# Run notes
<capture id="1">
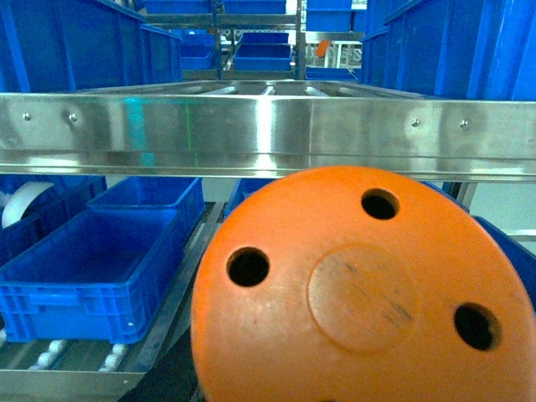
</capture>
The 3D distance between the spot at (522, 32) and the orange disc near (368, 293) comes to 44.9 centimetres.
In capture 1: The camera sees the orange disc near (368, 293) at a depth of 7.0 centimetres.
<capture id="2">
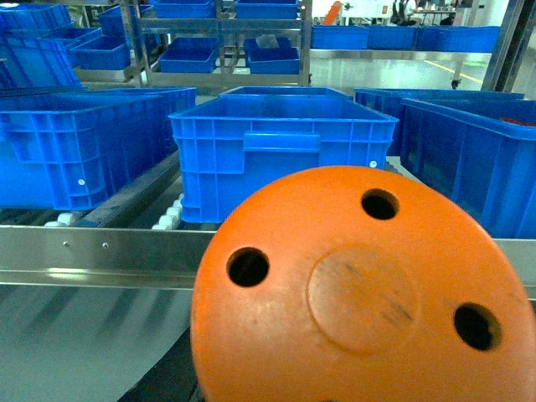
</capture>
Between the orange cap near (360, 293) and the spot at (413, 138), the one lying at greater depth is the spot at (413, 138).
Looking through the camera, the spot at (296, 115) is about 85.2 centimetres away.
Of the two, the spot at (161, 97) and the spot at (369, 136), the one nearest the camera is the spot at (369, 136).
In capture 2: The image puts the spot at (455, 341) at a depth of 6.6 centimetres.
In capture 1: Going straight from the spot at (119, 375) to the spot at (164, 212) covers 52.7 centimetres.
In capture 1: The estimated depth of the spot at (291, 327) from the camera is 6.9 centimetres.
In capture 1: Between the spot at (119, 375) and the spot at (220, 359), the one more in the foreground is the spot at (220, 359).
